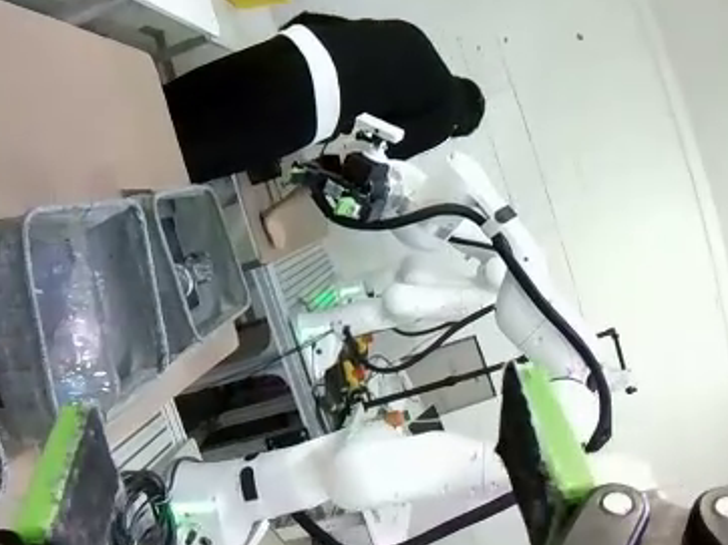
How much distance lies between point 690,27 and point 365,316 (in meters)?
2.16

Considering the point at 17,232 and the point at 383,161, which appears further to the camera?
the point at 383,161

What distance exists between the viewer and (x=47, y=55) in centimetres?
91.5

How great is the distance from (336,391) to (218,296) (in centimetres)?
128.6

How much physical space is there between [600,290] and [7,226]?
3671mm

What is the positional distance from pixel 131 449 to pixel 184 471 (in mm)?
124

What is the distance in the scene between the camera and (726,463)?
3971 mm

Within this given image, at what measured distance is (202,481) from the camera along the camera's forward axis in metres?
1.18

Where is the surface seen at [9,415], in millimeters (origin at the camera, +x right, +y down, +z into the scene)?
(-322, 138, 610)

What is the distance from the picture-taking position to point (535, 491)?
12.1cm

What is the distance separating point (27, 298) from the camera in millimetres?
592

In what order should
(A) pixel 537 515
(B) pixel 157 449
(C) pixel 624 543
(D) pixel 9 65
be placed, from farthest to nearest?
(B) pixel 157 449 > (D) pixel 9 65 > (A) pixel 537 515 > (C) pixel 624 543

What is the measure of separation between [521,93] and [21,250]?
11.426 ft

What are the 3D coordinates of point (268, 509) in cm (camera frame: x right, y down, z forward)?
(-15.1, 39.8, 117.1)

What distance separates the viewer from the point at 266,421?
2471 mm

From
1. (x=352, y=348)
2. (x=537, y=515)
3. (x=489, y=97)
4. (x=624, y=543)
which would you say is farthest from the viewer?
(x=489, y=97)

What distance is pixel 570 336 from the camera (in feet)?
3.65

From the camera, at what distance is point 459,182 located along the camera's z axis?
1177mm

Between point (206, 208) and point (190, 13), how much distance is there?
717 millimetres

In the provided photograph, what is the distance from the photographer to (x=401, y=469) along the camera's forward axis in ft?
3.58

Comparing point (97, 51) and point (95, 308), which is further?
point (97, 51)

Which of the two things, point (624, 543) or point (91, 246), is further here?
point (91, 246)

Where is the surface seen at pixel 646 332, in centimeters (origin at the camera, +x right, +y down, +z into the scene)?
(158.8, 35.4, 389.5)
